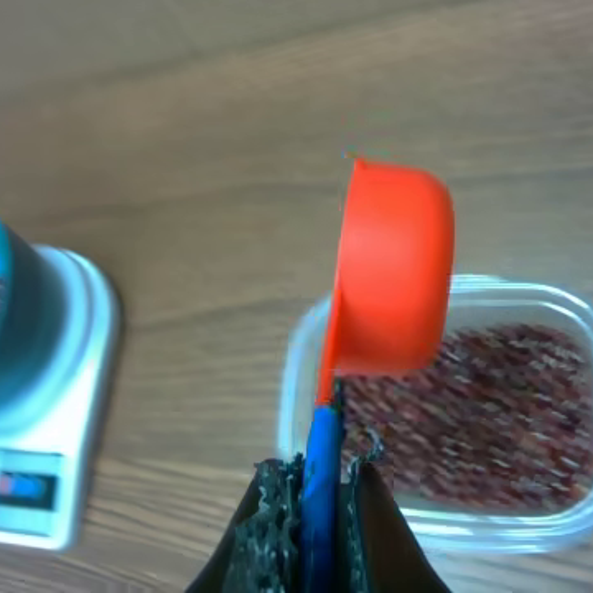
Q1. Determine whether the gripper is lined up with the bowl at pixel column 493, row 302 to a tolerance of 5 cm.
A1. no

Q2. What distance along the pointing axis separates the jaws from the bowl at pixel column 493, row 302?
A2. Around 6.5 in forward.

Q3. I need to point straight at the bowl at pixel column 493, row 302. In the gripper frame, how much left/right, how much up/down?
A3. Move 3.0 in right and 1.6 in down.

